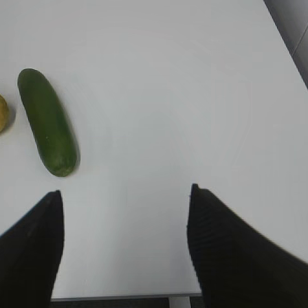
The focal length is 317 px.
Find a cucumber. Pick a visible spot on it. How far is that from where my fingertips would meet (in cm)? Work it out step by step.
Where the fingertips would meet: pixel (126, 210), depth: about 12.1 cm
Cucumber: pixel (47, 122), depth: about 36.8 cm
Forward = object depth - fingertip depth = 36.8 - 12.1 = 24.7 cm
Right of the fingertips: about -9.4 cm
Down from the fingertips: about -5.1 cm
Straight-line distance = sqrt(forward^2 + right^2 + down^2) = sqrt(24.7^2 + (-9.4)^2 + (-5.1)^2) = 26.9 cm
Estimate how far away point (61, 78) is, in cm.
46.6
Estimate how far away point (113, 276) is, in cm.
30.9
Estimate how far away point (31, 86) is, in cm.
40.6
